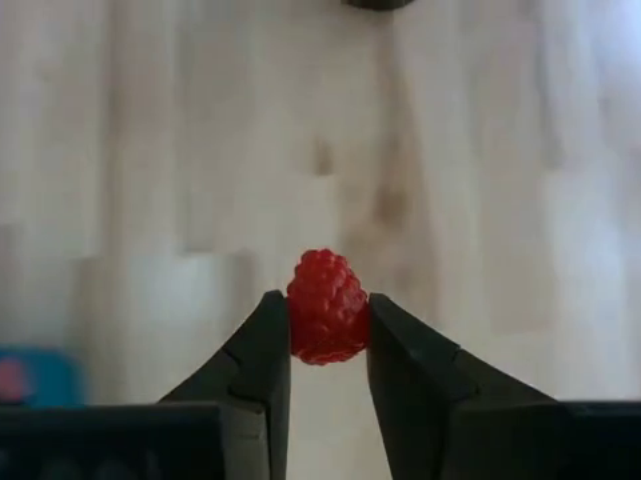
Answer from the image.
**Question:** Depth check: is the spot at pixel (x=415, y=247) in front of the spot at pixel (x=533, y=394) from the camera's point of view? Write 1 for yes and 0 for no.
**Answer:** 0

**Question:** How far away from the viewer does the spot at pixel (x=119, y=99) sit (cm)? Digits only.
**Answer:** 24.4

**Question:** Checking: how far is the spot at pixel (x=294, y=70) from my camera right now (cm)? Digits only.
**Answer:** 26.2

**Question:** By what amount is the spot at pixel (x=490, y=38) deeper than the spot at pixel (x=318, y=347) (cm)? Digits only.
**Answer:** 18.6

**Question:** distance camera the spot at pixel (x=314, y=326)
(in cm) Digits only.
**Answer:** 10.1

**Question:** What's the distance between the spot at pixel (x=415, y=247) and the spot at pixel (x=318, y=347) (cm)? Digits only.
**Answer:** 17.3

**Question:** From the spot at pixel (x=119, y=99), how far is the spot at pixel (x=294, y=70) (cm)? Digits only.
**Answer:** 10.4

